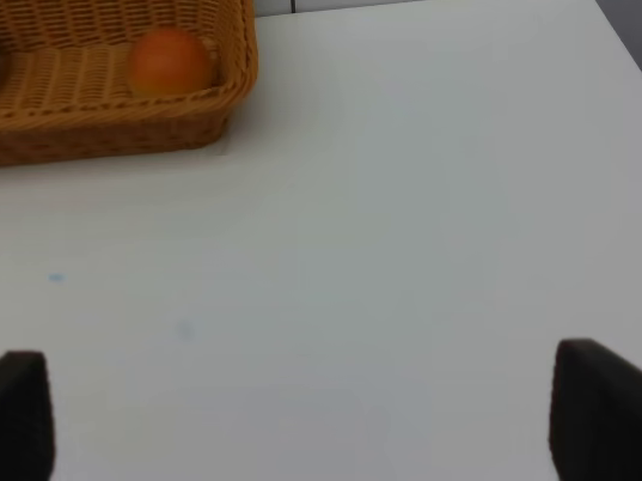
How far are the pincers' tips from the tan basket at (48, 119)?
The fingertips are 16.1 in from the tan basket.
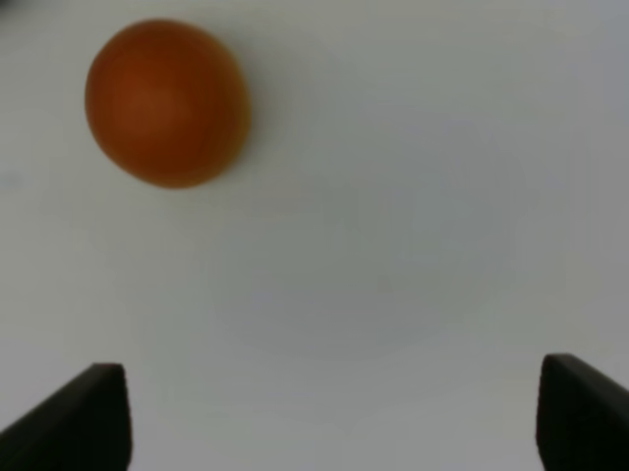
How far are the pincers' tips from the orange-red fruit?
The fingertips are 5.8 in from the orange-red fruit.
